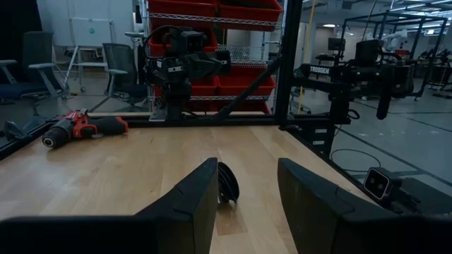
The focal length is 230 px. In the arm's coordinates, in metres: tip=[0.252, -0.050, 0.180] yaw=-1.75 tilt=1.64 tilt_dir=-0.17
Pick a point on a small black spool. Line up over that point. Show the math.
Small black spool: pixel (228, 184)
Where the gripper would land: below the picture
Error right in the picture ≈ -0.002 m
Error up in the picture ≈ 0.231 m
Picture right, in the arm's axes = (cos(yaw), sin(yaw)) = (cos(-1.75), sin(-1.75)) = (-0.178, -0.984)
Picture up, in the arm's axes = (-sin(yaw), cos(yaw)) = (0.984, -0.178)
Move = error right · picture right + error up · picture up = -0.002 · (-0.178, -0.984) + 0.231 · (0.984, -0.178) = (0.228, -0.039) m
Goal = tip + move = (0.252, -0.050) + (0.228, -0.039) = (0.480, -0.089) m
Distance to move = √(0.228² + (-0.039)²) = 0.231 m
Lined up already (within 0.02 m)? 0.231 ≥ 0.02, so no
